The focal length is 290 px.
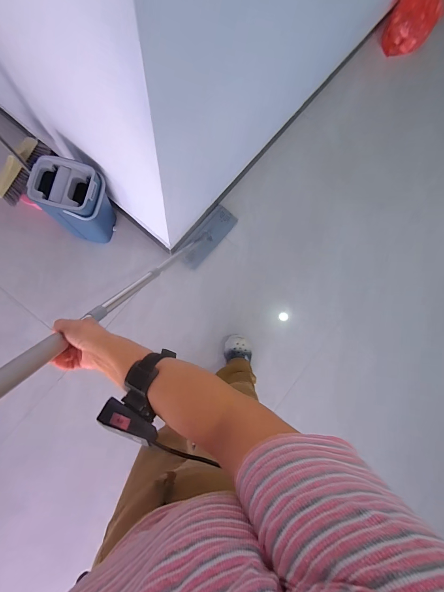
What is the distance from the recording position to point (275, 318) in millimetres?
1375

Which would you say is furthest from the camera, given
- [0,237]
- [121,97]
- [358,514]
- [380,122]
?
[380,122]

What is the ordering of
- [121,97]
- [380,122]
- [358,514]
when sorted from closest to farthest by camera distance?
[358,514], [121,97], [380,122]

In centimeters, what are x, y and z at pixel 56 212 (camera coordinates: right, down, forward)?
(-57.5, -29.2, 101.4)

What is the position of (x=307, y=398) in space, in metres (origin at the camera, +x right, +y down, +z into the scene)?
(0.392, 0.469, 1.330)

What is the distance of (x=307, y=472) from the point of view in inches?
8.31

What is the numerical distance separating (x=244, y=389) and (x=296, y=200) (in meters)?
0.991

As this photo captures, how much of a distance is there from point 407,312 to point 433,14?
1590 millimetres

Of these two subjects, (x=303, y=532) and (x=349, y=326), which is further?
(x=349, y=326)

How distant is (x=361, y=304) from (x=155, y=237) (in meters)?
1.029

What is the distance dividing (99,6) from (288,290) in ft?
4.675

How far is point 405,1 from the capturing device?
59.99 inches

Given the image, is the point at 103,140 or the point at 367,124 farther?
the point at 367,124

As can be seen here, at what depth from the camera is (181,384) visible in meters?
0.313

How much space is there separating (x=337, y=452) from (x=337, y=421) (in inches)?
50.42

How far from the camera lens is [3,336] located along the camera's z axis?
3.976 feet

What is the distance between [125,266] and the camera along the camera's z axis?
135.5 centimetres

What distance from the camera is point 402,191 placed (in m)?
1.682

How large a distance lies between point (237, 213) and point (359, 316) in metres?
0.773

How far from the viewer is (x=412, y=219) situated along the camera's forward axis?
1.488 m

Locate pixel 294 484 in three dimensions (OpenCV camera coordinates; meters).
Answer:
(0.051, 0.133, 0.206)

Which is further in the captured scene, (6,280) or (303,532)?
(6,280)

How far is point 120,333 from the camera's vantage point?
3.989 feet
